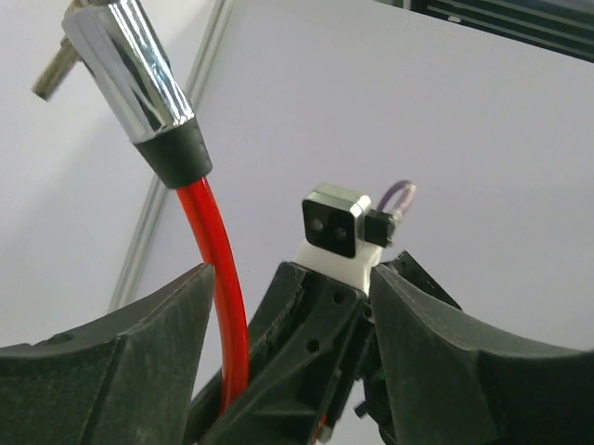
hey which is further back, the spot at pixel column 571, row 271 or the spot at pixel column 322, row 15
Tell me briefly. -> Farther: the spot at pixel column 322, row 15
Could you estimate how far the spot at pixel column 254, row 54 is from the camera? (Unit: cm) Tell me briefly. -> Its depth is about 71.6 cm.
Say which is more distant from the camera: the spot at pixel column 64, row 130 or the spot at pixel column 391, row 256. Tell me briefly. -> The spot at pixel column 391, row 256, I'd say.
